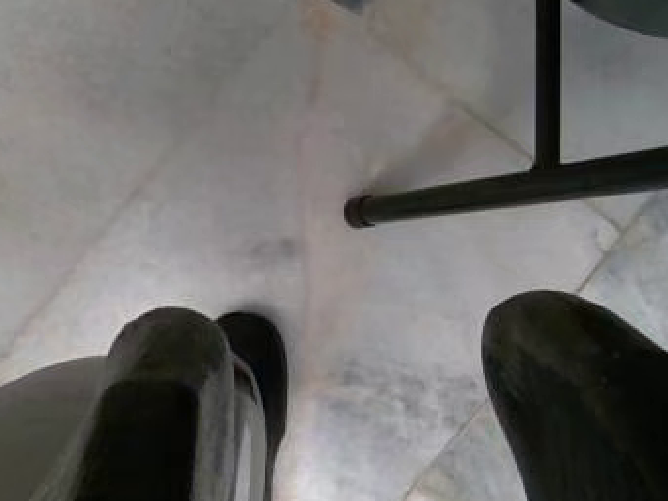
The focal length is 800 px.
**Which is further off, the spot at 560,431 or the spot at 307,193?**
spot at 307,193

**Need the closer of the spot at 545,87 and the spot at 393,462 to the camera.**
spot at 545,87

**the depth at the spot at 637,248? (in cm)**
65.1

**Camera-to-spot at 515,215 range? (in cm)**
64.2

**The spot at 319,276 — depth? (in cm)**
62.8

